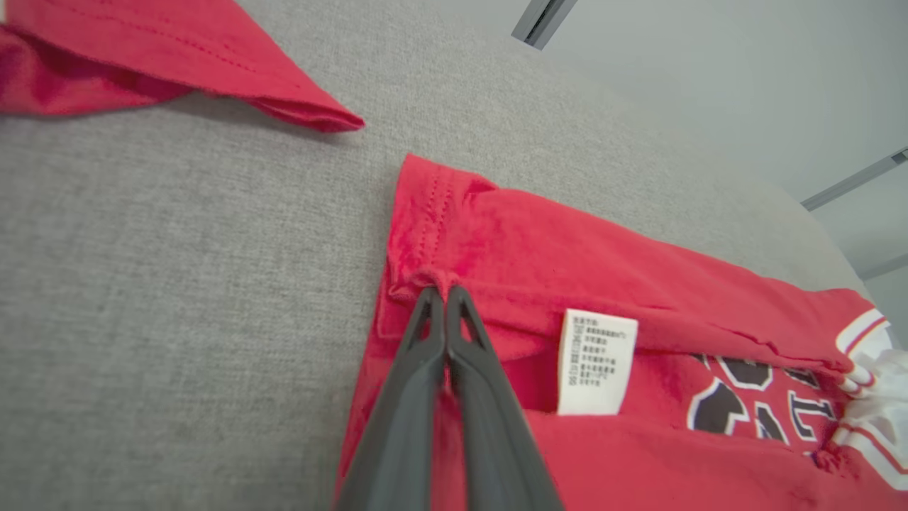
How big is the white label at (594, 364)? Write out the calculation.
True span ≈ 3.3 cm
Edges: (588, 414), (601, 315)
Span in pixels = sqrt((601 - 588)^2 + (414 - 315)^2) = 100 px
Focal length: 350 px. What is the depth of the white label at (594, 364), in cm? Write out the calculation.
Distance = focal length * true span / span in pixels = 350 * 3.3 / 100 = 11.6 cm
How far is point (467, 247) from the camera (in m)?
0.128
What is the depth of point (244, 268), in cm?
10.0
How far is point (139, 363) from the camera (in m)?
0.080
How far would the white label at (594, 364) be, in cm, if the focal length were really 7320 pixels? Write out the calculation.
Distance = focal length * true span / span in pixels = 7320 * 3.3 / 100 = 241.6 cm
